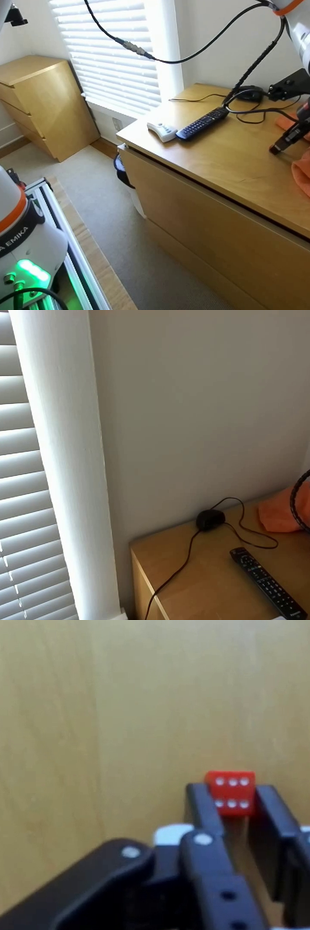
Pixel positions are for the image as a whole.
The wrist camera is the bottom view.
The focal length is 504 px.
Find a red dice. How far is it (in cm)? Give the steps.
Location: (232, 793)
Edge pixels: (229, 771), (229, 816)
Size in the image = 816 − 771 = 45 px
True size ≈ 1.6 cm
Depth = focal length × true size ÷ size in the image = 504 × 1.6 ÷ 45 = 17.9 cm
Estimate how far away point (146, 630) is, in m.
0.190
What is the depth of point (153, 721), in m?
0.185
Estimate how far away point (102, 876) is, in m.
0.109
